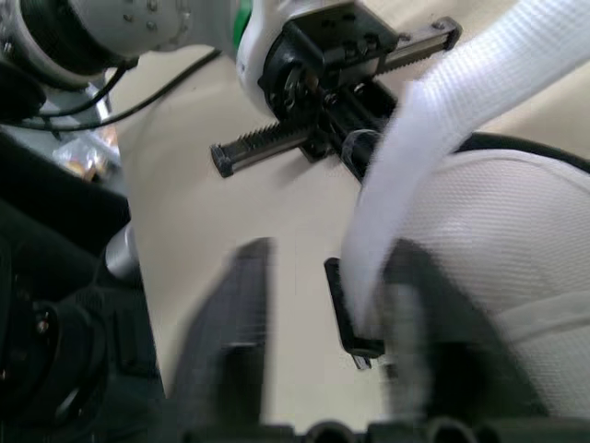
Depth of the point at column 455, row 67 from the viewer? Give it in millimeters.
I'd say 62 mm.
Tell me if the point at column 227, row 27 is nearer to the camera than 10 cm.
no
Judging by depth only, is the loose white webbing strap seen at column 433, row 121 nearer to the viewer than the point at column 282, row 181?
yes
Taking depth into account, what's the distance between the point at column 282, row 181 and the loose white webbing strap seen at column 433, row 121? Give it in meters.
Estimated: 0.147 m.
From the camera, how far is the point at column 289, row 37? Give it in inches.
I'd estimate 5.9 in.
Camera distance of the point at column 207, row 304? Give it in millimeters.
It's roughly 72 mm from the lens.
